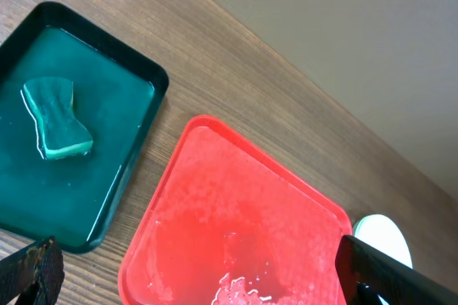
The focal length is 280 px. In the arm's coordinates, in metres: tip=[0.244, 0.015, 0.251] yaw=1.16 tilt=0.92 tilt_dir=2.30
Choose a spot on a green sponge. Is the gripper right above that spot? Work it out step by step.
Green sponge: pixel (64, 138)
Where the gripper would land: (84, 251)
Error right in the image: about -0.042 m
Error up in the image: about 0.120 m
Image right, in the arm's axes = (cos(yaw), sin(yaw)) = (cos(1.16), sin(1.16)) = (0.399, 0.917)
Image up, in the arm's axes = (-sin(yaw), cos(yaw)) = (-0.917, 0.399)
Move = error right * image right + error up * image up = -0.042 * (0.399, 0.917) + 0.120 * (-0.917, 0.399) = (-0.127, 0.009) m
New position = tip + move = (0.244, 0.015) + (-0.127, 0.009) = (0.117, 0.024) m
Distance to move = sqrt((-0.127)^2 + 0.009^2) = 0.127 m
Lined up (within 0.02 m)? 0.127 >= 0.02, so no
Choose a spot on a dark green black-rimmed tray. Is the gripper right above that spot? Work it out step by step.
Dark green black-rimmed tray: pixel (41, 198)
Where the gripper would land: (84, 251)
Error right in the image: about -0.054 m
Error up in the image: about 0.055 m
Image right, in the arm's axes = (cos(yaw), sin(yaw)) = (cos(1.16), sin(1.16)) = (0.399, 0.917)
Image up, in the arm's axes = (-sin(yaw), cos(yaw)) = (-0.917, 0.399)
Move = error right * image right + error up * image up = -0.054 * (0.399, 0.917) + 0.055 * (-0.917, 0.399) = (-0.072, -0.028) m
New position = tip + move = (0.244, 0.015) + (-0.072, -0.028) = (0.172, -0.013) m
Distance to move = sqrt((-0.072)^2 + (-0.028)^2) = 0.077 m
Lined up (within 0.02 m)? 0.077 >= 0.02, so no
